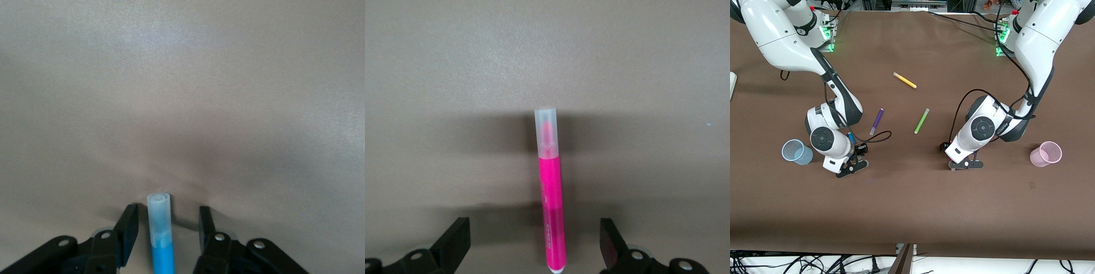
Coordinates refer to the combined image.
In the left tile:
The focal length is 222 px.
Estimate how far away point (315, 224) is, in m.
0.148
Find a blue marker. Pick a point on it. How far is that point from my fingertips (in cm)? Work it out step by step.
Where the fingertips would meet: at (169, 218), depth ≈ 16.4 cm
Blue marker: at (160, 239), depth ≈ 15.0 cm
Ahead = object depth - fingertip depth = 15.0 - 16.4 = -1.4 cm
Right of the fingertips ≈ -0.5 cm
Down from the fingertips ≈ 1.0 cm
Distance = √(ahead² + right² + down²) = √((-1.4)² + (-0.5)² + 1.0²) = 1.8 cm
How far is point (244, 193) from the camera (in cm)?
14.8
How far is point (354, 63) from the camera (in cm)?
12.7
